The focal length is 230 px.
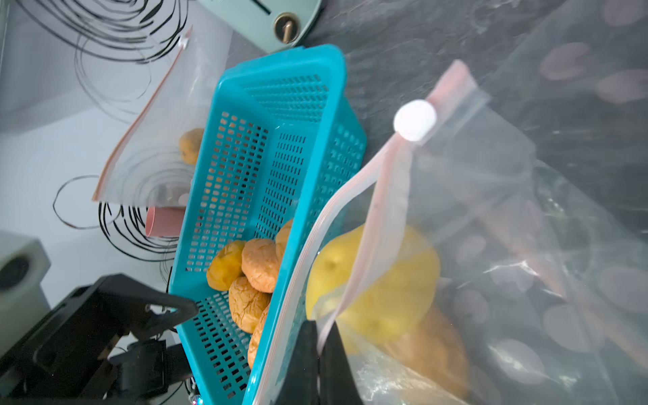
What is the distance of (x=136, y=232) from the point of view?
61.7 cm

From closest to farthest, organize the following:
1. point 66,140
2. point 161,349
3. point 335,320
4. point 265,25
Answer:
point 335,320, point 265,25, point 161,349, point 66,140

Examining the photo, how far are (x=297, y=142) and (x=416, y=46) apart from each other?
0.189 m

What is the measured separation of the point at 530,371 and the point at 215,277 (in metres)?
0.362

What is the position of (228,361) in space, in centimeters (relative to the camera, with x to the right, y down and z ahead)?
(-11.0, 18.4, 28.0)

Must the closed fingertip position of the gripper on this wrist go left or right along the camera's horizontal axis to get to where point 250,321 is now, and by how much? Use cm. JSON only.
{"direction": "left", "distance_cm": 8.9}

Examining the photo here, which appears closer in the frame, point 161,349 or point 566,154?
point 566,154

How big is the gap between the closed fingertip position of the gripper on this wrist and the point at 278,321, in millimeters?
95

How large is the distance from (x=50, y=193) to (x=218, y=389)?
580 millimetres

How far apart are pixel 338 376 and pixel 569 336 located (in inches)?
6.97

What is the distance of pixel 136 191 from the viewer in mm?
331

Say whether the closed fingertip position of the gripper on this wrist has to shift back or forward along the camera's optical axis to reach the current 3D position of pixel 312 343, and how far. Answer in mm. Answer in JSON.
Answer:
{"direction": "back", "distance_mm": 18}

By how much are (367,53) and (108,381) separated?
0.402m

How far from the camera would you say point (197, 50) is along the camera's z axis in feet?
1.055

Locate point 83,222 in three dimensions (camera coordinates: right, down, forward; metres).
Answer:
(-0.564, 0.046, 0.543)

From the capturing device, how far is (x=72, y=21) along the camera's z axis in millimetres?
463

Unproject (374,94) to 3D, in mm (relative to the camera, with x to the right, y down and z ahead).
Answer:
(68, -119, 270)

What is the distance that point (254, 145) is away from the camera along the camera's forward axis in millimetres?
383

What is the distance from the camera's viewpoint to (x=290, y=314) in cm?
17.4

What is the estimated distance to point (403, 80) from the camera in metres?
0.247

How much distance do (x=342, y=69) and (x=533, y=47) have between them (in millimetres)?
152

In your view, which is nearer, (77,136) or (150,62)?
(77,136)

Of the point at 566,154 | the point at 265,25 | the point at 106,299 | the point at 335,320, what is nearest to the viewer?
the point at 335,320

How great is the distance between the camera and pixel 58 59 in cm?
46.2

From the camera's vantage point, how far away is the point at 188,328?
316 mm

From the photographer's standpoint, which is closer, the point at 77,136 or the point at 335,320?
the point at 335,320

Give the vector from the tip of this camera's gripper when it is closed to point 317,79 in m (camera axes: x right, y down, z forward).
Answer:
(-0.001, -0.158, 0.118)
